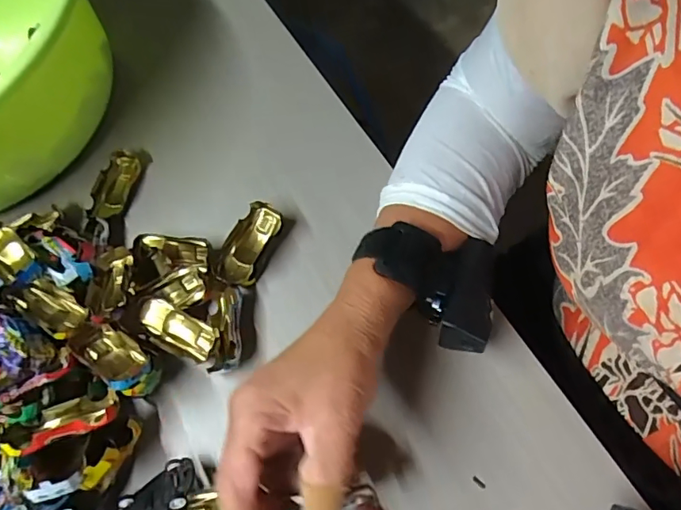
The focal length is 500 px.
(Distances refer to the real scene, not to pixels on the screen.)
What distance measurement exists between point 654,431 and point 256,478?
257 millimetres

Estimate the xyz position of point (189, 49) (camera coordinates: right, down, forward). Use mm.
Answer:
(-192, -265, 662)

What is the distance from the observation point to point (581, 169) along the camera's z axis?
0.853 feet

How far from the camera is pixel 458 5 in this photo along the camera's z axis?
1590 mm

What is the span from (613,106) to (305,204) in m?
0.759

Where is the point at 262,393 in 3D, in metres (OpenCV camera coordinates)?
(-0.038, 0.069, 0.252)

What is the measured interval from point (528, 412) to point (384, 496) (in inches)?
4.05

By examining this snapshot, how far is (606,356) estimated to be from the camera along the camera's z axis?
34.1 cm

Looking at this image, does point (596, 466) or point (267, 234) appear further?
point (267, 234)

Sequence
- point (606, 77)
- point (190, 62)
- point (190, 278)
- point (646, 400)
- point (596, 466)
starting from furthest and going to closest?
point (190, 62)
point (190, 278)
point (646, 400)
point (596, 466)
point (606, 77)

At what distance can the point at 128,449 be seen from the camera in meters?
0.338

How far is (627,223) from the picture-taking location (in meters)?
0.233

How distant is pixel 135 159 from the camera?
1.517 ft

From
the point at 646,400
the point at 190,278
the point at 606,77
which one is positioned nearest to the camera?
the point at 606,77

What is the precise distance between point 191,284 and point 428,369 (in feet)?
0.617

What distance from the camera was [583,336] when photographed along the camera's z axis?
35.8 cm

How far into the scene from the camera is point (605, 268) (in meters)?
0.252

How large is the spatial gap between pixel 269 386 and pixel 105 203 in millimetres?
283

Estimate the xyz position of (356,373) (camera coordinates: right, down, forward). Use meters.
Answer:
(0.008, 0.060, 0.252)

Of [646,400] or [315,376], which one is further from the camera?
[646,400]

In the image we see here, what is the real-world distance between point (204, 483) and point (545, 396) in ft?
0.747

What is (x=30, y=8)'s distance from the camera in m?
0.531

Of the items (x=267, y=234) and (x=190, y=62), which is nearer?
(x=267, y=234)
